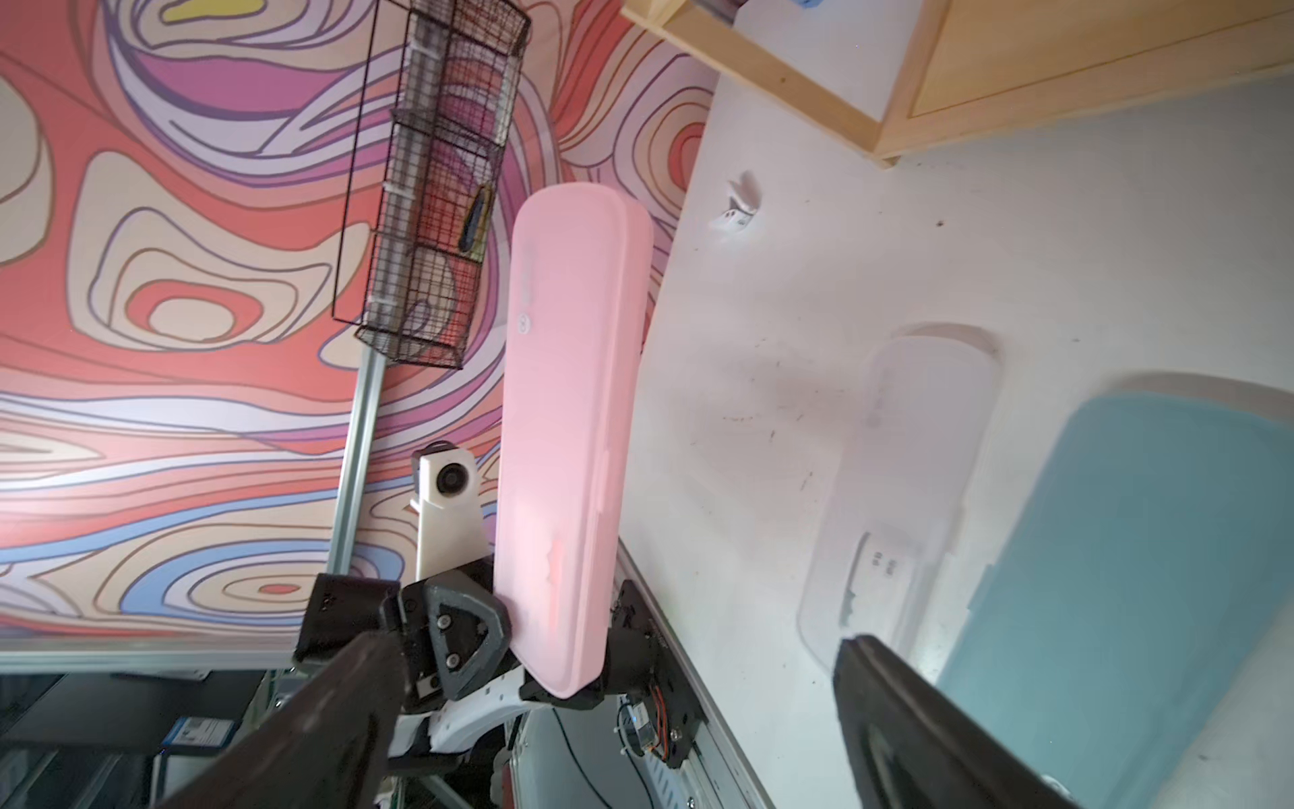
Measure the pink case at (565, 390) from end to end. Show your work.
True size ≈ 21.7 cm
Edge pixels: (535, 678), (588, 183)
Size in the image = √((588 - 535)² + (678 - 183)²) = 498 px
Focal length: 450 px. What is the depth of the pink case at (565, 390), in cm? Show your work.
Distance from the camera = focal length × true size / size in the image = 450 × 21.7 / 498 = 19.6 cm
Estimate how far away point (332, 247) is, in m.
0.576
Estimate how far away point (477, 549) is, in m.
0.315
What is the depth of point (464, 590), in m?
0.258
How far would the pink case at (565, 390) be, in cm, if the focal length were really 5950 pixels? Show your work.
Distance from the camera = focal length × true size / size in the image = 5950 × 21.7 / 498 = 259.3 cm
